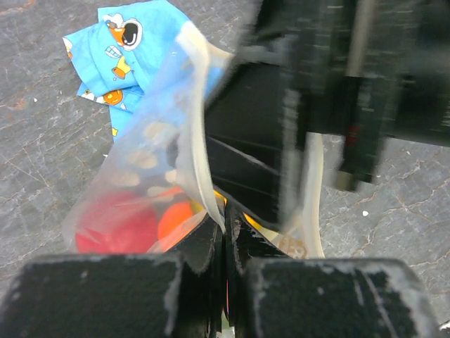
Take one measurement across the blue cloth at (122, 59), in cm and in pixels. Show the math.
Actual size ≈ 16.9 cm
Endpoints: (81, 95), (180, 11)
Size in the image = √((180 - 81)² + (95 - 11)²) = 130 px
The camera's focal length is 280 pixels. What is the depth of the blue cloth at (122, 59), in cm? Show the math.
Depth = focal length × actual size / size in the image = 280 × 16.9 / 130 = 36.4 cm
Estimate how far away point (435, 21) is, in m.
0.085
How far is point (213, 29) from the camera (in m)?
0.405
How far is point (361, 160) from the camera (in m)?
0.097
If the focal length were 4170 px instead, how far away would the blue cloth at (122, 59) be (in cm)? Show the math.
Depth = focal length × actual size / size in the image = 4170 × 16.9 / 130 = 542.1 cm
